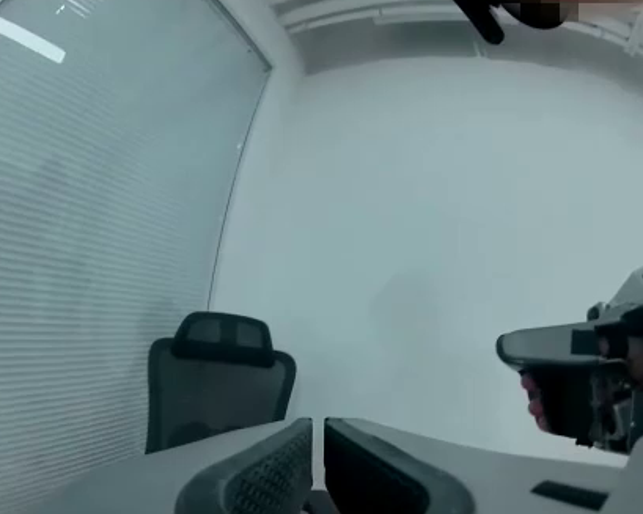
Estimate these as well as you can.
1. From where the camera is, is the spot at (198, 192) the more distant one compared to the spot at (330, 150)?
no
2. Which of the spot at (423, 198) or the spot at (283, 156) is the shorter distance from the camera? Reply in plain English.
It's the spot at (423, 198).
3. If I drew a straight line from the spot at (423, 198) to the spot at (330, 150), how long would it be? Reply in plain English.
I get 56.0 cm.
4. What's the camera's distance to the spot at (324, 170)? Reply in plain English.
122.5 cm.
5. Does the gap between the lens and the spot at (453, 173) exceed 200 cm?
no
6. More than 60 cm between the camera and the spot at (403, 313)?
yes
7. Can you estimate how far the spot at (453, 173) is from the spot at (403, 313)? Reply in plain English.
64.8 cm
